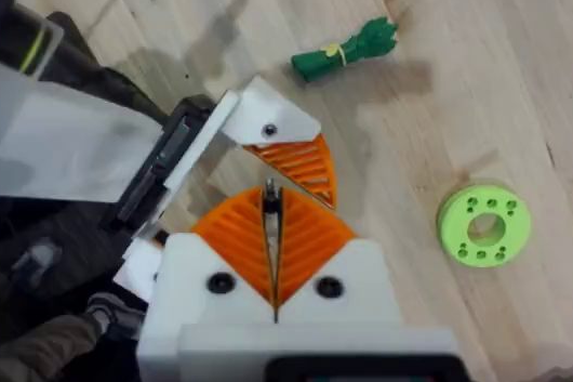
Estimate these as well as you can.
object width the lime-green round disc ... 0.09 metres.
